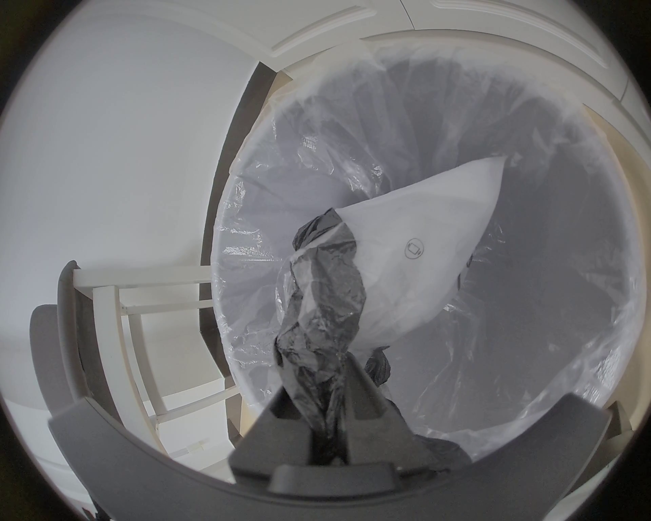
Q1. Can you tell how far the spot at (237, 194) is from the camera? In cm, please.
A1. The spot at (237, 194) sits about 10.8 cm away.

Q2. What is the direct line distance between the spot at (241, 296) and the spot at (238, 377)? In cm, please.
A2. Straight line: 6.5 cm.

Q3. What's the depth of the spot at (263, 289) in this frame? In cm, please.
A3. The spot at (263, 289) sits about 14.3 cm away.

